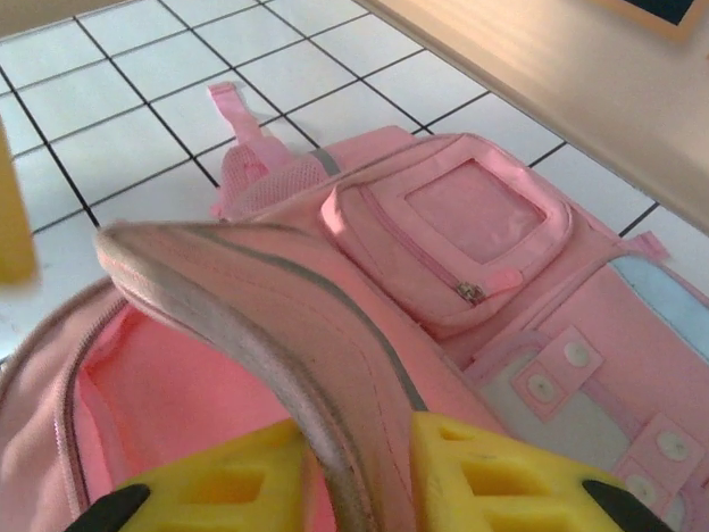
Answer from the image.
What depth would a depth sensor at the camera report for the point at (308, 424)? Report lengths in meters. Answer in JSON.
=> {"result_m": 0.077}
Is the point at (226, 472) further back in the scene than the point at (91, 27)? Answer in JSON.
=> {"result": false}
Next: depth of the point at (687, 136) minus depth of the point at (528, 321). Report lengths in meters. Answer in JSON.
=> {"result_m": 0.125}
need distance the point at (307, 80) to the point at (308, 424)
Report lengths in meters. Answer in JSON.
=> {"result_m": 0.469}
